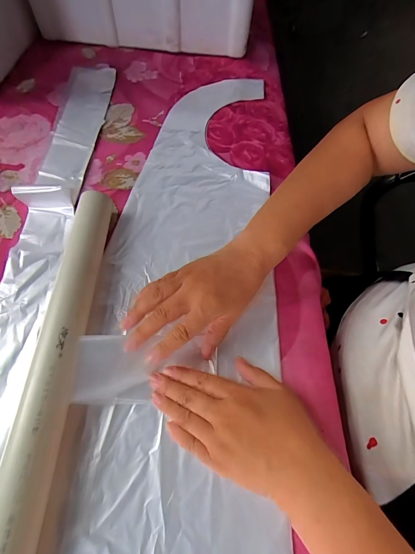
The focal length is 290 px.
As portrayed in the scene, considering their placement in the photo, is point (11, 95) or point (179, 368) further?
point (11, 95)

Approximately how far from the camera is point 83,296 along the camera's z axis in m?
0.29

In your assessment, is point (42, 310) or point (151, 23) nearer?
point (42, 310)

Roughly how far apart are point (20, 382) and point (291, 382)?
0.26m

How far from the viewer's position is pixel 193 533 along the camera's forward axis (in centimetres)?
23.1

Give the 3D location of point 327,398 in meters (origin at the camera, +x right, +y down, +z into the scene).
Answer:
(0.117, 0.118, 0.288)

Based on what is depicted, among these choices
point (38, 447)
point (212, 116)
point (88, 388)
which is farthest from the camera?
point (212, 116)

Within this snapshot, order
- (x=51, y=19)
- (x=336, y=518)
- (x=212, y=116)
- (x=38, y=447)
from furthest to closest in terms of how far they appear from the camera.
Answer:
(x=51, y=19), (x=212, y=116), (x=38, y=447), (x=336, y=518)

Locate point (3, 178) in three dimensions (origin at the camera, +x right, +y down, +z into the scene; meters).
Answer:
(-0.273, -0.132, 0.375)

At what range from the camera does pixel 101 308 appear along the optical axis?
11.90 inches

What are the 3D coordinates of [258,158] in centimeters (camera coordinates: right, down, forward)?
(7.5, -17.7, 42.6)

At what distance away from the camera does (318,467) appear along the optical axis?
208 mm

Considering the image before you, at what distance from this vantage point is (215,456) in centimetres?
22.9

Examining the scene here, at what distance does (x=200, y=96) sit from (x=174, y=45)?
0.14 metres

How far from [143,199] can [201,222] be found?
8.4cm

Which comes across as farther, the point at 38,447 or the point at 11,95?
the point at 11,95

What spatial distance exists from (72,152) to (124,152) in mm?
73

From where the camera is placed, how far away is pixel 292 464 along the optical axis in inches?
8.24

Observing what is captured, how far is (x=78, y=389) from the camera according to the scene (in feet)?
0.82

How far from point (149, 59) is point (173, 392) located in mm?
559

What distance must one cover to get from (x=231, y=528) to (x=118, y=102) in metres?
0.56

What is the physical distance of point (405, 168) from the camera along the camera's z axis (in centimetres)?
30.5

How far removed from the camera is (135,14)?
0.48 m
